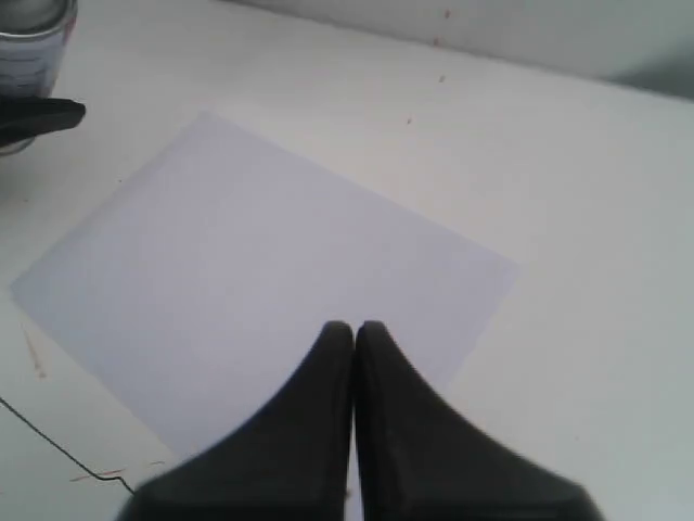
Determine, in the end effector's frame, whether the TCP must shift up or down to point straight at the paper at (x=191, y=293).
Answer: down
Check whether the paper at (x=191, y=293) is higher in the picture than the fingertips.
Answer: yes
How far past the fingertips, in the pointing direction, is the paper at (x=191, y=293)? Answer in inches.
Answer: about 9.3 in
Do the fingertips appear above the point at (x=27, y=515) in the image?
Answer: yes
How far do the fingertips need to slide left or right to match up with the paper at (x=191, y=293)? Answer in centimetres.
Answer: 10.6 cm to the left
